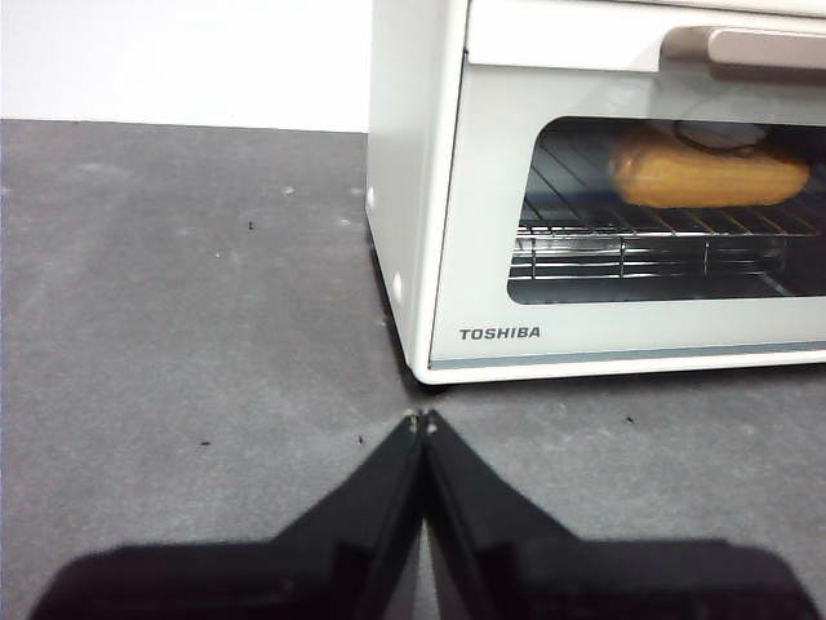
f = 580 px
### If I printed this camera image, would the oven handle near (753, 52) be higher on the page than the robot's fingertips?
Yes.

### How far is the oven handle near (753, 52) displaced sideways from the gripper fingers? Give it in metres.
Around 0.11 m right.

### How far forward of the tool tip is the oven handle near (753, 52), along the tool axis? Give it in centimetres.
11 cm in the pointing direction.

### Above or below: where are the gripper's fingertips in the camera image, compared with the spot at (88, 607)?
In the camera image, the gripper's fingertips are above the spot at (88, 607).

